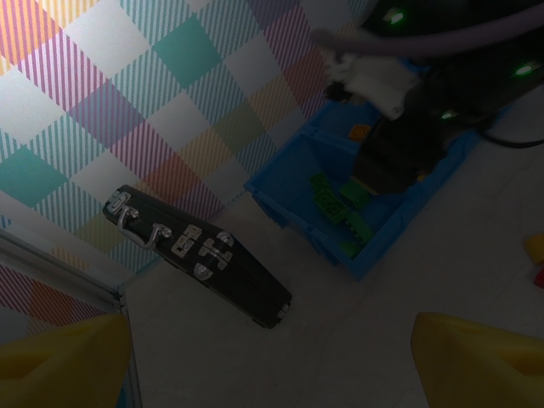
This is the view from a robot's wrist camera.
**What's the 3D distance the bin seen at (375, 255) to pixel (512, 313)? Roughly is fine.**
17 centimeters

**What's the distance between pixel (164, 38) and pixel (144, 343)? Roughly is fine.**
55 centimeters

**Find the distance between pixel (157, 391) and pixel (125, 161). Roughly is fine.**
41 centimeters

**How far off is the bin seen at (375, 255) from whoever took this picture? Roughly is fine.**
49 centimeters

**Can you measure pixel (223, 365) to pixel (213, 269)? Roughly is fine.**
23 centimeters

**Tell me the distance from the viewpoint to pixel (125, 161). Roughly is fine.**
62 centimeters

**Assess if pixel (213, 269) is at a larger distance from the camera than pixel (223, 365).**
no

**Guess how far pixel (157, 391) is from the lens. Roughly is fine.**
55 centimeters

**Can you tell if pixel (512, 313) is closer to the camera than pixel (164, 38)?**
yes

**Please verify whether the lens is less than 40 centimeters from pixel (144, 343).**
no

